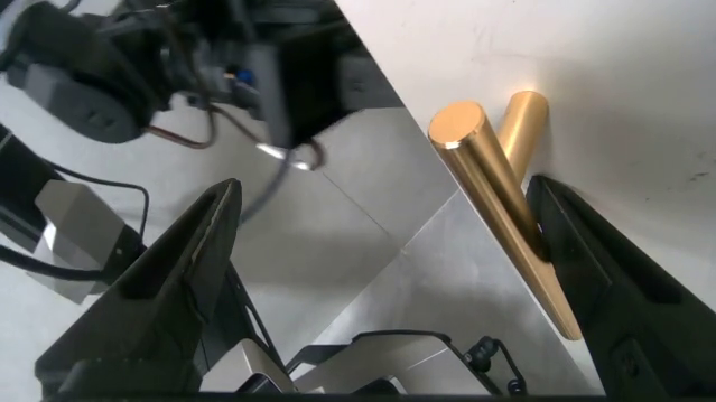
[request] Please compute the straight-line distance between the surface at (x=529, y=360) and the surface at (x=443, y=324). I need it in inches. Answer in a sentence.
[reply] The vector from the surface at (x=529, y=360) to the surface at (x=443, y=324) has a length of 7.1 in.
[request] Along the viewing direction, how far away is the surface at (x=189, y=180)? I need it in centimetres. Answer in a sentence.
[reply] The z-distance from the camera to the surface at (x=189, y=180) is 68.2 cm.
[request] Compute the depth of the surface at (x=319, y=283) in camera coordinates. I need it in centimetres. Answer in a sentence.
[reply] The surface at (x=319, y=283) is at a depth of 91.8 cm.
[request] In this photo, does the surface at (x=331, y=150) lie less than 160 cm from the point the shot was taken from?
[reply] yes
